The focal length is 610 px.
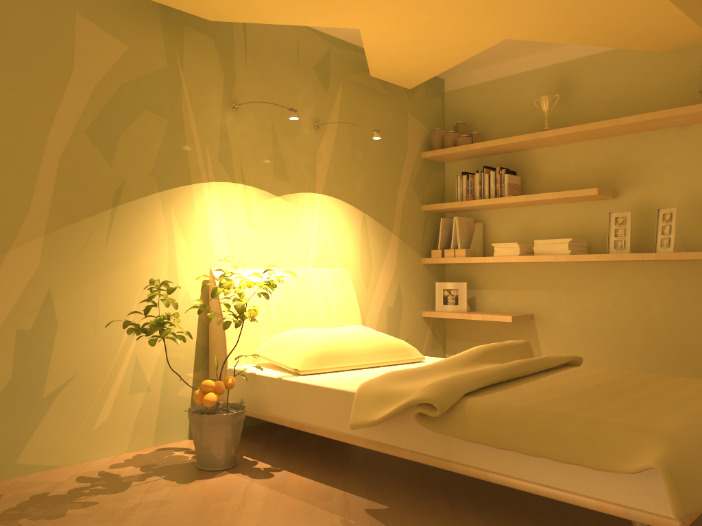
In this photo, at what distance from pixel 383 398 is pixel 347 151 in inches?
84.9

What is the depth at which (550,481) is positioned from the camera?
1.86m

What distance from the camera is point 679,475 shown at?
1538 millimetres

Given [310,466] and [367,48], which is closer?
[310,466]

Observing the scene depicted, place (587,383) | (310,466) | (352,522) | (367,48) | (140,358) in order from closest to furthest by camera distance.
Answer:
(352,522) < (587,383) < (310,466) < (140,358) < (367,48)

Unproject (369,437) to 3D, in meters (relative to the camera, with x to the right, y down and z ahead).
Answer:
(0.07, 0.68, 2.39)

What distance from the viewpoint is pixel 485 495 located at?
2350mm

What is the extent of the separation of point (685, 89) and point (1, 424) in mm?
3984

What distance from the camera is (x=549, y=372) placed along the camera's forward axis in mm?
2674

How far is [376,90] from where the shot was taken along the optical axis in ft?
13.9

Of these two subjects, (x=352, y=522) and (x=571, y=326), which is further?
(x=571, y=326)

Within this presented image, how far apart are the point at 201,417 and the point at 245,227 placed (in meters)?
1.19

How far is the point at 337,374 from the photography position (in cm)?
286

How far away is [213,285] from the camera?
10.4 feet

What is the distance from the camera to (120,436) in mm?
2891

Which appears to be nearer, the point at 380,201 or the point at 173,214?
the point at 173,214

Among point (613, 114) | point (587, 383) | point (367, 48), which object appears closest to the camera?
point (587, 383)

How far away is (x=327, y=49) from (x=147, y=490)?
2797 millimetres

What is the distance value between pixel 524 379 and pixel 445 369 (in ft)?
1.08

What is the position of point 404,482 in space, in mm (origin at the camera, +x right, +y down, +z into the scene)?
(221, 903, 2499)

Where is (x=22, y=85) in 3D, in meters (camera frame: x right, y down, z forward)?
(-1.41, -0.76, 2.60)

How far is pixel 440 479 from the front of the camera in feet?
8.33

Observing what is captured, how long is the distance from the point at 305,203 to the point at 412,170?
111 cm
